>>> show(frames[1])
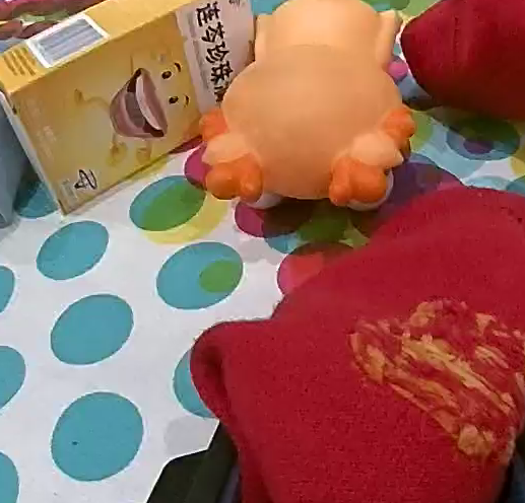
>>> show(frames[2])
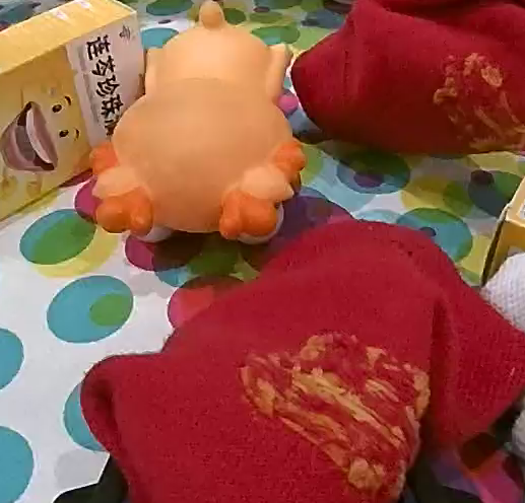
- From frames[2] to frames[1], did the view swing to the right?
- No
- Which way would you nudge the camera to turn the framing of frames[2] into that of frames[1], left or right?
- Left
